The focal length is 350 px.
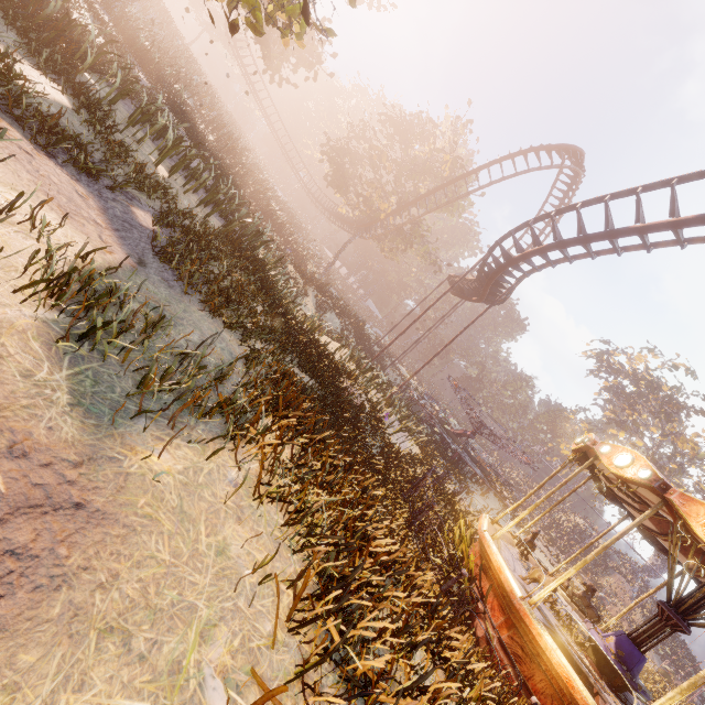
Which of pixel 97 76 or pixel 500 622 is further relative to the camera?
pixel 97 76

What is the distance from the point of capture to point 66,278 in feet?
9.56

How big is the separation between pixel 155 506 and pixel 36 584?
74 centimetres

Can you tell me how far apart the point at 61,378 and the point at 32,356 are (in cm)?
22

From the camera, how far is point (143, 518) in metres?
2.13

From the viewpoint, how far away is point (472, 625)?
25.5 ft

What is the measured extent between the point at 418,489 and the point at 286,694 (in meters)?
9.06

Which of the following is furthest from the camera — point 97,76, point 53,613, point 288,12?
point 97,76

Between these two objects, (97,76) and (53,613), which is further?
(97,76)

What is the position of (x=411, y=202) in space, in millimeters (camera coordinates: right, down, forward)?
(5206, -13283, 31141)

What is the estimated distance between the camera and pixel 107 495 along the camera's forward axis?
2061 mm

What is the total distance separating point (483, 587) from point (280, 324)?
28.6ft

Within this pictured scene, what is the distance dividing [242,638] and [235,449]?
62.3 inches

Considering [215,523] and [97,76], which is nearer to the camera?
[215,523]

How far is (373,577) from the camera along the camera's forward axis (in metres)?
2.92

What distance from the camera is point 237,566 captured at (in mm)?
2412

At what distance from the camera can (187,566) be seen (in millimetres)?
2127

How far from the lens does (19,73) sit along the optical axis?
17.7 ft

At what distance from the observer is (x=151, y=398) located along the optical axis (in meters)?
2.97

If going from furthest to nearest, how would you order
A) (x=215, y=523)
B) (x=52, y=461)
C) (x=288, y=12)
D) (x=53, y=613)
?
1. (x=288, y=12)
2. (x=215, y=523)
3. (x=52, y=461)
4. (x=53, y=613)

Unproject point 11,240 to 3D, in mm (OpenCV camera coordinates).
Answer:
(-2949, -967, 3049)

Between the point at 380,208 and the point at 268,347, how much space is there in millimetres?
28328

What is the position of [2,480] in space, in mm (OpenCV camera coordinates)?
(-1692, 621, 1705)
